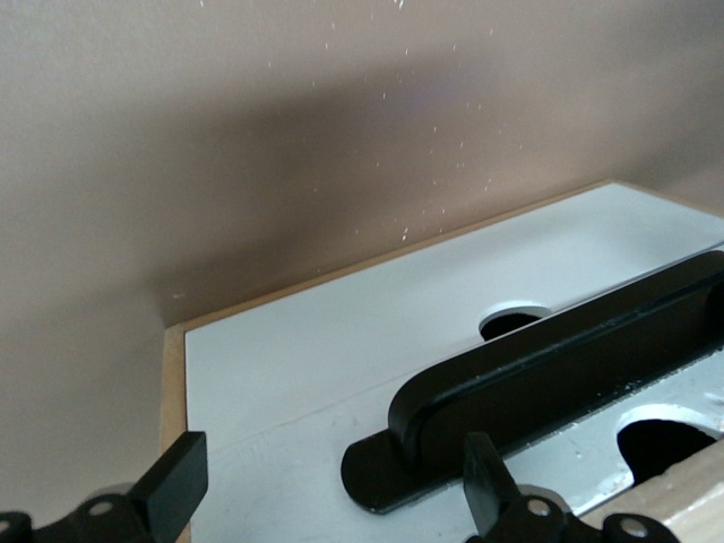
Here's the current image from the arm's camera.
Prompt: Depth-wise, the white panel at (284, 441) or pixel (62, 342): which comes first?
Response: That would be the white panel at (284, 441).

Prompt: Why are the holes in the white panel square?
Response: The holes in the white panel aren't square; they are rounded.

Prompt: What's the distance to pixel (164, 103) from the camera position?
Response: The camera is 215 millimeters from pixel (164, 103).

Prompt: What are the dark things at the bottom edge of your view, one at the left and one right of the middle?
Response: Gripper fingers

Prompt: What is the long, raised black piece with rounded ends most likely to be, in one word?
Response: Handle

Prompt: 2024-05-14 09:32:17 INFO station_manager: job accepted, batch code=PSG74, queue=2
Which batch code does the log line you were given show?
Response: The log line shows batch code PSG74.

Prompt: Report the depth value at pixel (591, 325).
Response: Roughly 174 millimeters.

